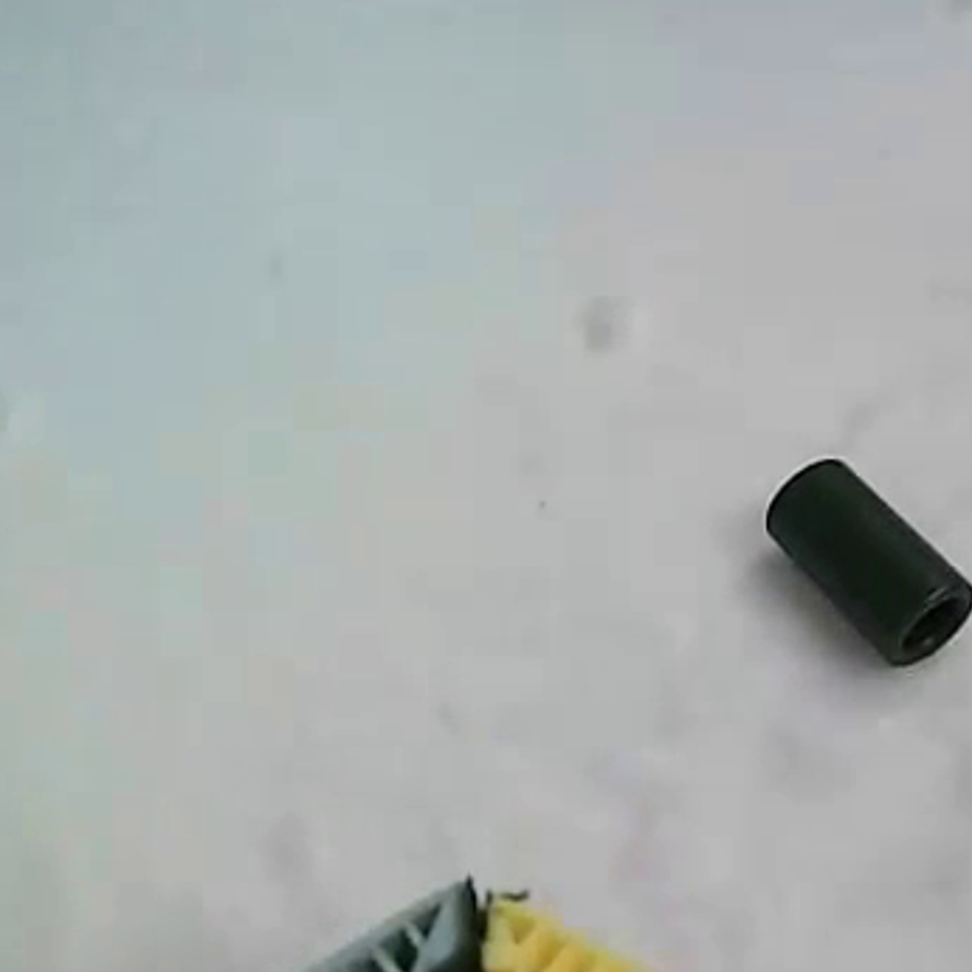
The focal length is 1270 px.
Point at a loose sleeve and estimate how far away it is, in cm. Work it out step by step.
Location: (871, 559)
Edge pixels: (786, 481), (945, 641)
Size in the image = √((945 - 786)² + (641 - 481)²) = 226 px
Real size ≈ 3.7 cm
Distance from the camera = focal length × real size / size in the image = 1270 × 3.7 / 226 = 20.8 cm
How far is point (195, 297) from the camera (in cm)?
28.8
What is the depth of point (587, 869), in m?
0.197
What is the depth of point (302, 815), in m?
0.210
